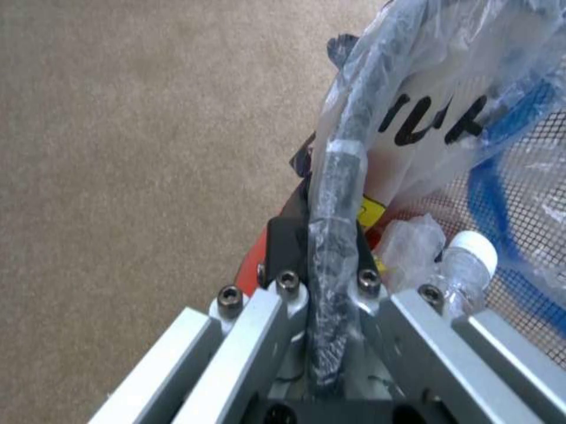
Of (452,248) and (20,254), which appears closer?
(452,248)

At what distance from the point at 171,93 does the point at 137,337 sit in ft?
1.146

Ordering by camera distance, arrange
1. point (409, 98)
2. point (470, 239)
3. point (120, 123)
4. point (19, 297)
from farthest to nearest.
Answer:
point (120, 123) → point (19, 297) → point (470, 239) → point (409, 98)

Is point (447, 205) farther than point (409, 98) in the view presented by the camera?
Yes

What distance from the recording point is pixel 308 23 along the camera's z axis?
0.801m

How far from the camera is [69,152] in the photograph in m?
0.453

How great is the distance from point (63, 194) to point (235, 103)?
323 mm

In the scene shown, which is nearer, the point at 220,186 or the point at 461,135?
the point at 461,135

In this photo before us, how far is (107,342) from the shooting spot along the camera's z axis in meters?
0.369

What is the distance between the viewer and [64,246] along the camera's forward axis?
15.65 inches

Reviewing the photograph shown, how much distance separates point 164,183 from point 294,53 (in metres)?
0.426

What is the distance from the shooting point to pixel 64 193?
0.426m

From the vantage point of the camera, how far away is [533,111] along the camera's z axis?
0.154 metres

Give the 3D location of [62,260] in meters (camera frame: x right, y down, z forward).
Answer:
(-0.301, 0.052, 0.390)

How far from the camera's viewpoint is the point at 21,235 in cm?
38.7

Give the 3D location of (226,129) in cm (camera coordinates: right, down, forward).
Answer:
(-11.1, -11.8, 56.6)

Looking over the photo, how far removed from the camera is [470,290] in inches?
7.31

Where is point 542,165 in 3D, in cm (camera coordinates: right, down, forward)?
(15.7, -2.0, 17.3)

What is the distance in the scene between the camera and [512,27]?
120 mm

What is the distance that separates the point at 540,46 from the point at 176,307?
420 mm

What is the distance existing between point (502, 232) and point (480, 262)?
3.0 centimetres

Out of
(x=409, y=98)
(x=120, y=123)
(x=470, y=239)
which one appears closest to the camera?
(x=409, y=98)

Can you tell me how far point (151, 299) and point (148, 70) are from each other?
0.352m
